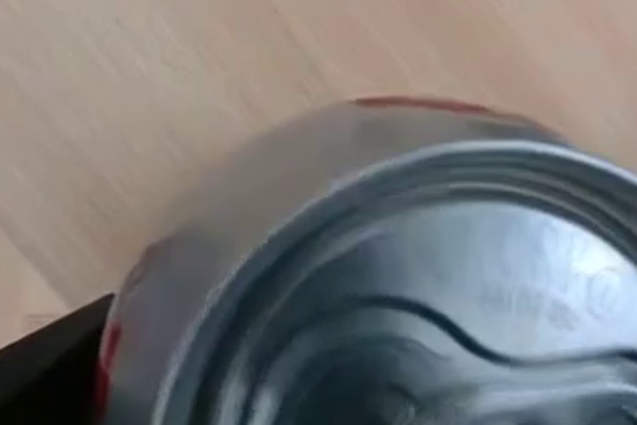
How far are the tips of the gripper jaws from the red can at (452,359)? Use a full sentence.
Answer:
The red can at (452,359) sits 4.6 cm from the gripper's fingertips.
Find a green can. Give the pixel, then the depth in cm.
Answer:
I don't see the green can anywhere in the frame.
